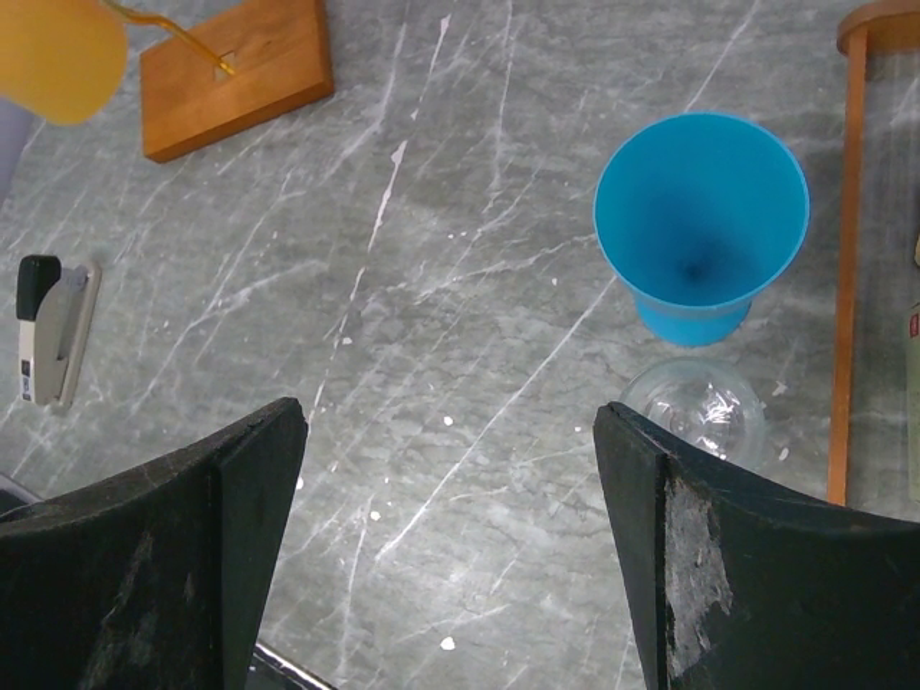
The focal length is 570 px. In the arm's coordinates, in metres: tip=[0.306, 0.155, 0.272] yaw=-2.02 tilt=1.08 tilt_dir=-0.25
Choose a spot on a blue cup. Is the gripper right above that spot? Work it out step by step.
Blue cup: pixel (700, 201)
Where the gripper would land: (600, 424)
Offset right in the image ~ 0.070 m
Offset up in the image ~ 0.113 m
Image right, in the arm's axes = (cos(yaw), sin(yaw)) = (cos(-2.02), sin(-2.02)) = (-0.434, -0.901)
Image up, in the arm's axes = (-sin(yaw), cos(yaw)) = (0.901, -0.434)
Move = offset right * image right + offset up * image up = 0.070 * (-0.434, -0.901) + 0.113 * (0.901, -0.434) = (0.071, -0.112) m
Target = tip + move = (0.306, 0.155) + (0.071, -0.112) = (0.377, 0.043) m
Distance to move = sqrt(0.071**2 + (-0.112)**2) = 0.133 m
Lined up (within 0.02 m)? 0.133 >= 0.02, so no
